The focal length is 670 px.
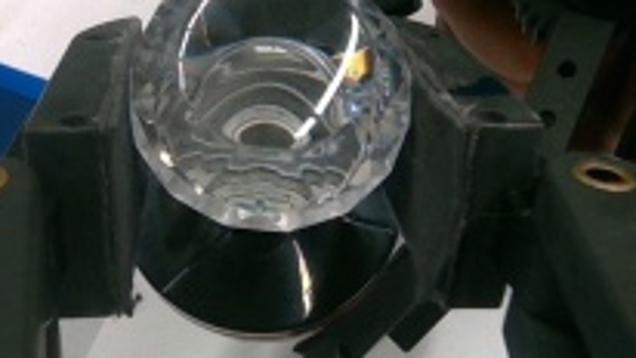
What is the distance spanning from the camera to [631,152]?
0.434 ft

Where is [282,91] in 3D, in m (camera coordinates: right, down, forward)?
(-0.005, -0.011, 0.084)

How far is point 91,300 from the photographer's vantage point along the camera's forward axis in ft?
0.269

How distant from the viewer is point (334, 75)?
8.5 cm

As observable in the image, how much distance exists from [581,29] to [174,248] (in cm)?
8.9

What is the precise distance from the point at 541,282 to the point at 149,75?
0.052 metres

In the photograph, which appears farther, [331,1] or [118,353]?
[118,353]

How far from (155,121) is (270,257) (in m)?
0.032

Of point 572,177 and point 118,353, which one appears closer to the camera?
point 572,177

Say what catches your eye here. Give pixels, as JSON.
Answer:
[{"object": "faceted clear knob", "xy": [270, 94]}]

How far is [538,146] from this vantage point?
80 millimetres

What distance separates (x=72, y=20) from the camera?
258mm

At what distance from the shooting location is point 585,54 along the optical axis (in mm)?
135

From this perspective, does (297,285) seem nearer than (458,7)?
Yes

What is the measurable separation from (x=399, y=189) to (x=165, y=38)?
4.1 cm

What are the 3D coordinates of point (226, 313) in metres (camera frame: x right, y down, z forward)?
(-0.014, 0.021, 0.105)

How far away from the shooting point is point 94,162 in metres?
0.074

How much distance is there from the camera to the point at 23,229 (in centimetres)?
6.4
